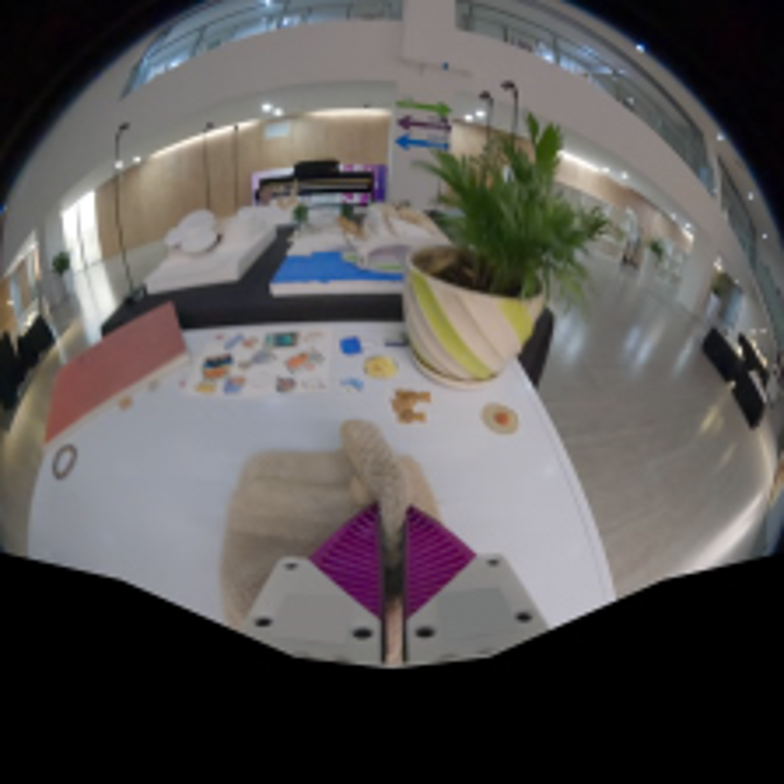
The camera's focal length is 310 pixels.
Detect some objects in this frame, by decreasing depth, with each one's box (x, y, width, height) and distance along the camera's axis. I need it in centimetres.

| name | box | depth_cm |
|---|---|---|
| white pillow | [178, 210, 39, 21] | 68.1 |
| white pillow | [182, 228, 35, 28] | 67.1 |
| blue folded cloth | [273, 252, 129, 32] | 66.7 |
| small blue object | [340, 336, 20, 21] | 45.3 |
| sticker sheet | [186, 326, 146, 73] | 41.4 |
| round beige coaster | [483, 402, 35, 32] | 37.5 |
| potted green plant | [402, 116, 207, 269] | 29.4 |

